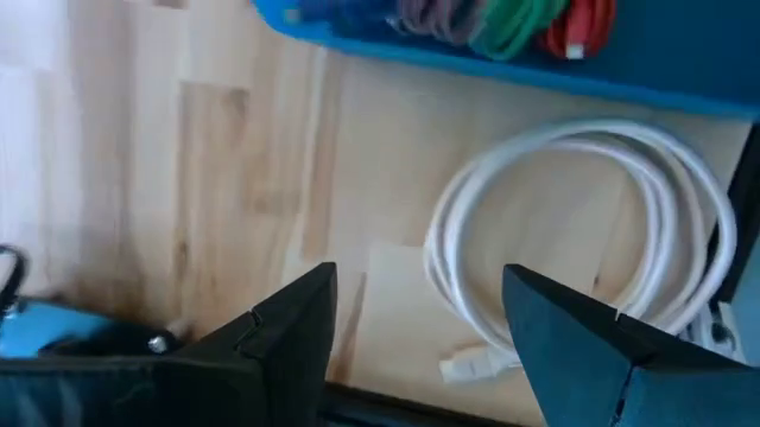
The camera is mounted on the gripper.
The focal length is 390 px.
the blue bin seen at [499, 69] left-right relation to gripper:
right
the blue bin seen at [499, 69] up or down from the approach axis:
up
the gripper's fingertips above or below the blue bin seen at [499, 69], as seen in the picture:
below
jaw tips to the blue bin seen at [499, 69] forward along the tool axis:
13 centimeters
